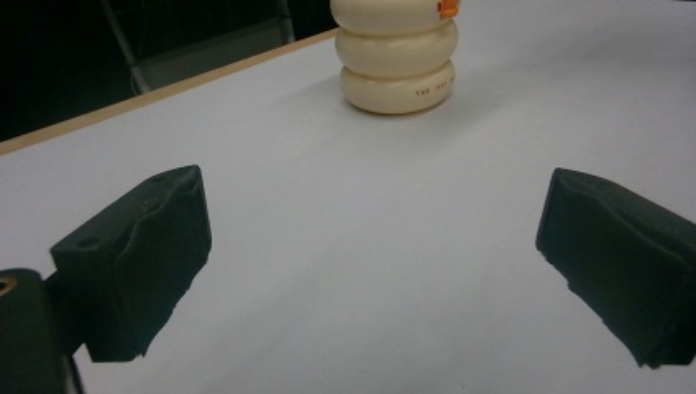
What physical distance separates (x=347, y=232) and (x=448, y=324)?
7.7cm

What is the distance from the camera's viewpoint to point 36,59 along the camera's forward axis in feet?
4.320

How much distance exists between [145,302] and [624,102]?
0.365 m

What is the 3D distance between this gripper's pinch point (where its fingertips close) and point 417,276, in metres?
0.081

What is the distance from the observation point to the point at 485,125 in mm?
286

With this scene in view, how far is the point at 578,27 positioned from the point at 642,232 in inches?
20.18

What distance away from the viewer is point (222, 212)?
0.762ft

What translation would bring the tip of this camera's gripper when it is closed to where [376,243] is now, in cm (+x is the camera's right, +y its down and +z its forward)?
(0.6, 2.4, 8.7)

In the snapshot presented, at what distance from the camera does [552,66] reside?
1.195 feet

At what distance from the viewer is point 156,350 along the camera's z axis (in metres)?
0.161

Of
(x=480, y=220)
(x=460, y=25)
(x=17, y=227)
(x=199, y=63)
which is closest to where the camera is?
(x=480, y=220)

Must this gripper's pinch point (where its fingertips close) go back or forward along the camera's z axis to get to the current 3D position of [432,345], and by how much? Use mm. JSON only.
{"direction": "forward", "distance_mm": 39}

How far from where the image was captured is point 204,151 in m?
0.297

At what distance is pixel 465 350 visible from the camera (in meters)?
0.147

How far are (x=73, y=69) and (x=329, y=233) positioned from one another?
5.452 ft

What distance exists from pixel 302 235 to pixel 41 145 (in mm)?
304

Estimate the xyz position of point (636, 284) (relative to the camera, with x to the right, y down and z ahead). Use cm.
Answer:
(5.2, 1.6, 6.4)

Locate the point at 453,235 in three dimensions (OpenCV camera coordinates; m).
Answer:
(0.059, 0.021, 0.198)

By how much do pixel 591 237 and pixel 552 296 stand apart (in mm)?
107

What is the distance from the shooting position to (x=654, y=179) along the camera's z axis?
8.57 inches

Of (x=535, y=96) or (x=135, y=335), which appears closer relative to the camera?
(x=135, y=335)

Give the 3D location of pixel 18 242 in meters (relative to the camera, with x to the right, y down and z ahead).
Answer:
(-0.212, 0.029, 0.227)

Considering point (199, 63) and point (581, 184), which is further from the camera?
point (199, 63)

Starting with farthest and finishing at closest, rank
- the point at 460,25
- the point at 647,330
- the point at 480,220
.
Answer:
the point at 460,25, the point at 480,220, the point at 647,330

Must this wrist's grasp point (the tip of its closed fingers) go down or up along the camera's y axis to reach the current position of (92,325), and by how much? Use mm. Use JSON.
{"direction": "down", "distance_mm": 22}

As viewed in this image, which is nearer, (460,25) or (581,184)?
(581,184)

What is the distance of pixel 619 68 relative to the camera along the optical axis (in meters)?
0.348
